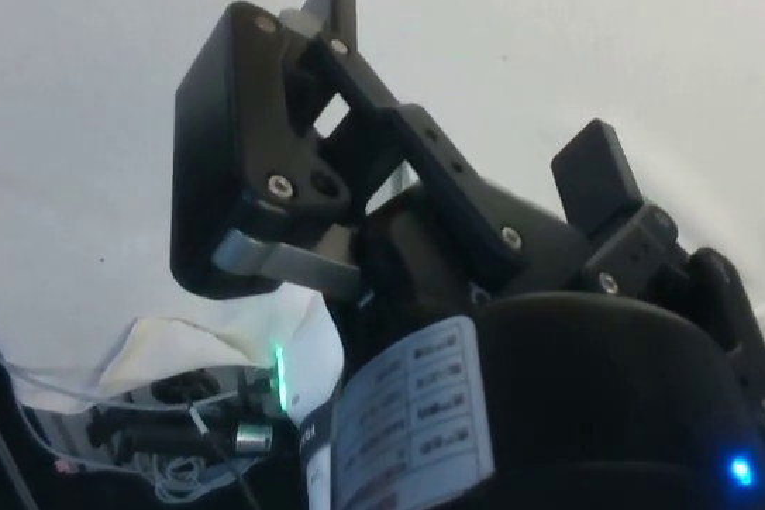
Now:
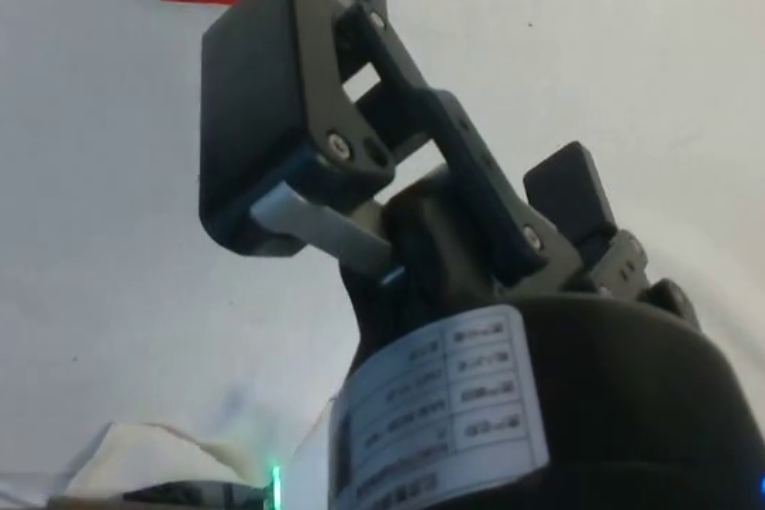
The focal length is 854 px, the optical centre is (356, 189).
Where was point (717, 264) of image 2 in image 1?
[644, 148]
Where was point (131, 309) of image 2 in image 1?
[146, 212]
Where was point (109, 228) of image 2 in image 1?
[122, 140]
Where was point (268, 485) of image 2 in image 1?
[273, 365]
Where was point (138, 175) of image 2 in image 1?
[144, 91]
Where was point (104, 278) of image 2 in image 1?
[122, 184]
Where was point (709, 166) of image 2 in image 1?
[626, 61]
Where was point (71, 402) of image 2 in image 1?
[100, 299]
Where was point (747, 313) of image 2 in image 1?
[676, 192]
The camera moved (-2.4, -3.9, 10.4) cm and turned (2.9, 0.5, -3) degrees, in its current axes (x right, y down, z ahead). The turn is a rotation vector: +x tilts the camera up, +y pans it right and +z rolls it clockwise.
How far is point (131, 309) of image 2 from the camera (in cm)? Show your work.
In image 1: (146, 212)
Lens distortion: small
Without the rotation = (146, 212) rotated by (-2.9, -0.5, 3) degrees = (136, 244)
Parallax in y = 244 − 309 = -65 px
Pixels from centre = 244 − 189 = 55 px
Depth = (focal length × move down − pixels from centre × move ahead) ÷ parallax = (854 × (-3.9) − 55 × 10.4) ÷ (-65) = (-3330.6 − 572) ÷ (-65) = -3902.6 ÷ (-65) = 60.0 cm
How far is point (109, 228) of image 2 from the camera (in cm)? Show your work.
In image 1: (122, 140)
Lens distortion: small
Without the rotation = (122, 140) rotated by (-2.9, -0.5, 3) degrees = (116, 171)
Parallax in y = 171 − 228 = -57 px
Pixels from centre = 171 − 189 = -18 px
Depth = (focal length × move down − pixels from centre × move ahead) ÷ parallax = (854 × (-3.9) − (-18) × 10.4) ÷ (-57) = (-3330.6 − (-187.2)) ÷ (-57) = -3143.4 ÷ (-57) = 55.1 cm
